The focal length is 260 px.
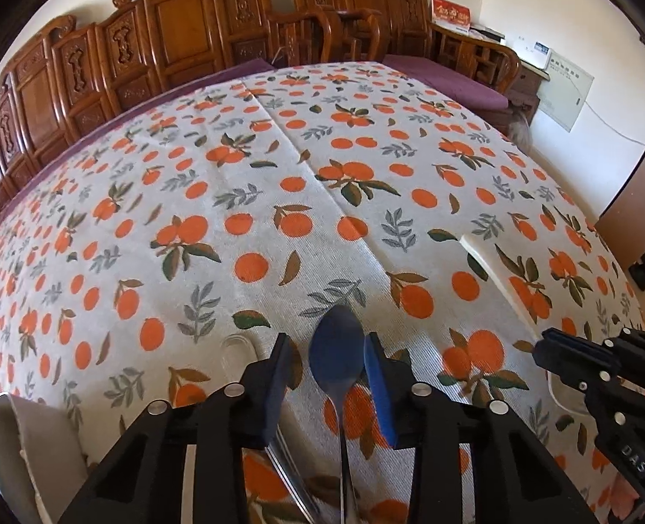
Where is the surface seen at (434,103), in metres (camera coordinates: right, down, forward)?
(0.160, -0.233, 0.308)

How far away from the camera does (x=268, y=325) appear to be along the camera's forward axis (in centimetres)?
13.4

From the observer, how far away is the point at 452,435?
0.053 metres

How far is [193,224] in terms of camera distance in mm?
175

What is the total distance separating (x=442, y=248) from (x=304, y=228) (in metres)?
0.093

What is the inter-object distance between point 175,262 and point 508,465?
19.4 cm

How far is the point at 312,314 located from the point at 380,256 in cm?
5.5

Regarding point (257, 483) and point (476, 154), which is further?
point (476, 154)

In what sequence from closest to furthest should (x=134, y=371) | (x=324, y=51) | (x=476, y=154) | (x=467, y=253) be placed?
1. (x=134, y=371)
2. (x=467, y=253)
3. (x=476, y=154)
4. (x=324, y=51)

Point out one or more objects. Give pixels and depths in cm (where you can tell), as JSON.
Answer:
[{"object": "table", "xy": [252, 163], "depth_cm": 21.2}, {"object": "metal spoon", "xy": [337, 359], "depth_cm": 12.2}, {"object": "grey tray", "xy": [26, 453]}]

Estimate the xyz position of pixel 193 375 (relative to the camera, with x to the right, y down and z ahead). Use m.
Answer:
(-0.069, 0.059, 0.118)

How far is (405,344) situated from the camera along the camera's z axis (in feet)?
0.421

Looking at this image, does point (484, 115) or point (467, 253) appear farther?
point (484, 115)

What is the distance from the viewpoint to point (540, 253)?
6.42 inches

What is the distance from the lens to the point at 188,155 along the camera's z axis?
8.95 inches

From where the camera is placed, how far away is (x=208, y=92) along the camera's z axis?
342 millimetres

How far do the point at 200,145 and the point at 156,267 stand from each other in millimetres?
151

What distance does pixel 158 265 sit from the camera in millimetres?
155
